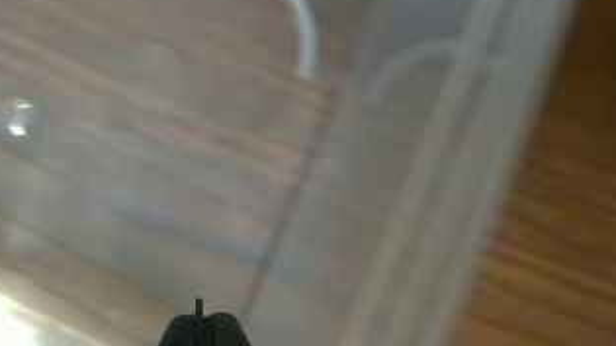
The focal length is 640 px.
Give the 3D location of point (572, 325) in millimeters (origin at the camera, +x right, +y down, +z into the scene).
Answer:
(78, 46, 211)

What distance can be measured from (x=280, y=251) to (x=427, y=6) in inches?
3.42

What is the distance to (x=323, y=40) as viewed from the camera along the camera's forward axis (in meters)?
0.195

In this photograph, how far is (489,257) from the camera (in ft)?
0.678

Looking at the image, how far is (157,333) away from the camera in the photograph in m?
0.194

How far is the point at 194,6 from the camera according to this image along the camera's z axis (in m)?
0.189

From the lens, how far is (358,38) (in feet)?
0.645

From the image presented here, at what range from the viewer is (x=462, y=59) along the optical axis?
0.661 feet

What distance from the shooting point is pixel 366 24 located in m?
0.197

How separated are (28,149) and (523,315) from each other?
0.160 m

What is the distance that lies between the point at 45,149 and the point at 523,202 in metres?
0.147

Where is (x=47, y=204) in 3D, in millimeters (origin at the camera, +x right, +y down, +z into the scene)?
(-80, 10, 187)

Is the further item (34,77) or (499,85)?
(499,85)

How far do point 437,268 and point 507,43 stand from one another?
0.072m

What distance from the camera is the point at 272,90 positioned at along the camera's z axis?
194mm

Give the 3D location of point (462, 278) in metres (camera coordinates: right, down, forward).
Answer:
(0.046, 0.032, 0.206)

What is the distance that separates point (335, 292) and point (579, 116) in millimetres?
91

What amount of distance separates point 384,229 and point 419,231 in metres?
0.011

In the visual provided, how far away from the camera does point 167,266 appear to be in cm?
19.3
